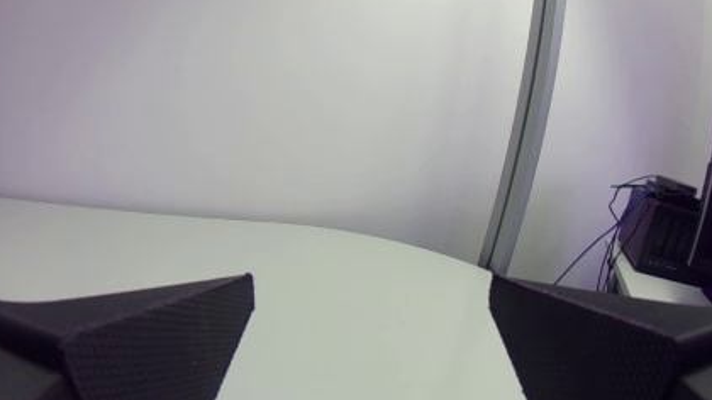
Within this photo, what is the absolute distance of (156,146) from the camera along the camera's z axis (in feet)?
2.353

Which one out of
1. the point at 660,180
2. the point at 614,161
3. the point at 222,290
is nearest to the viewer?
the point at 222,290

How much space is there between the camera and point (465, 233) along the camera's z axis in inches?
39.72

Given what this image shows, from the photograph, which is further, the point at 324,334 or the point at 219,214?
the point at 219,214

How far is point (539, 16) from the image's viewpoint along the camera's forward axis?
2.049 ft

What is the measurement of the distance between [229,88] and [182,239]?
0.310 m

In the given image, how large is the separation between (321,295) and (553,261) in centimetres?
91.7

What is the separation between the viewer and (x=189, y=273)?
0.550 meters

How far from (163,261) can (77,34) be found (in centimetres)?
50.9

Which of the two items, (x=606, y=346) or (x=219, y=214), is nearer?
(x=606, y=346)

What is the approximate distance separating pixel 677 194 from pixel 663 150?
2.066 feet

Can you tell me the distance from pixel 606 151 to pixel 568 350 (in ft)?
4.240

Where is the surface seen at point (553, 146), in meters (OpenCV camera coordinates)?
(0.570, -0.152, 1.007)

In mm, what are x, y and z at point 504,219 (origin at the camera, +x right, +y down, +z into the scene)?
(293, 40, 726)

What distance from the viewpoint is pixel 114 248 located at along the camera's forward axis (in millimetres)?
563

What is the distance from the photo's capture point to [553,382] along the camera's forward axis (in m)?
0.072

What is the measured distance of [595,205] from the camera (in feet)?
3.722

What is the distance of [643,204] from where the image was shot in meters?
0.813

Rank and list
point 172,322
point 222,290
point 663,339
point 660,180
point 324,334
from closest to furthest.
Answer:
point 663,339 → point 172,322 → point 222,290 → point 324,334 → point 660,180

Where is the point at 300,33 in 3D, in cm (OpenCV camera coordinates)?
(-11.5, -33.8, 73.0)

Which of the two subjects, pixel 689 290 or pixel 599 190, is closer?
pixel 689 290

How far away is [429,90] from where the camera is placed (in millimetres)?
850

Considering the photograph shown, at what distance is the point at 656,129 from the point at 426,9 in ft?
3.534
